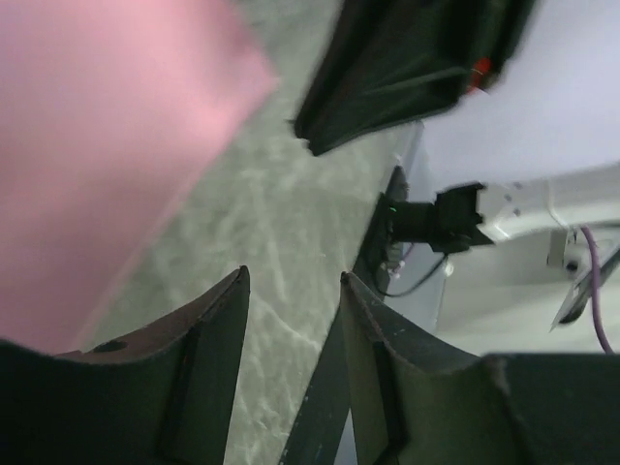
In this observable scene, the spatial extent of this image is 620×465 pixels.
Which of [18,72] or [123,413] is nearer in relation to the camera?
[123,413]

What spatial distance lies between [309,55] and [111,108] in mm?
230

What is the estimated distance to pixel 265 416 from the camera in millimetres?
329

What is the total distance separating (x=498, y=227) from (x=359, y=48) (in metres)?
0.372

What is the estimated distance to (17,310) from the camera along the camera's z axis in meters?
0.163

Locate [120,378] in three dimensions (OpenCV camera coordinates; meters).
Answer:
(-0.025, 0.019, 0.051)

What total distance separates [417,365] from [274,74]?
1.009ft

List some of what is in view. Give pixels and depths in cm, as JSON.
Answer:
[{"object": "pink shirt", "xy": [98, 127], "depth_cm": 19.1}]

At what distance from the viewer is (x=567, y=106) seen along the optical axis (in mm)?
634

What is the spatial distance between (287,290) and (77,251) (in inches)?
7.70

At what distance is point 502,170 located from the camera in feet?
2.538

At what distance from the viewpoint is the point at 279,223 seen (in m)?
0.337

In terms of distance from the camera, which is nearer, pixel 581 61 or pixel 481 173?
pixel 581 61

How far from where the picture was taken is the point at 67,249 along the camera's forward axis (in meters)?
0.180

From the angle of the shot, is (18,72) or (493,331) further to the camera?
(493,331)

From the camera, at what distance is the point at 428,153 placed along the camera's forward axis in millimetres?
807

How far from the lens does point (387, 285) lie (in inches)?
23.58

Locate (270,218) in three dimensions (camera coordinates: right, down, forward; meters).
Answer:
(-0.032, -0.014, 0.325)
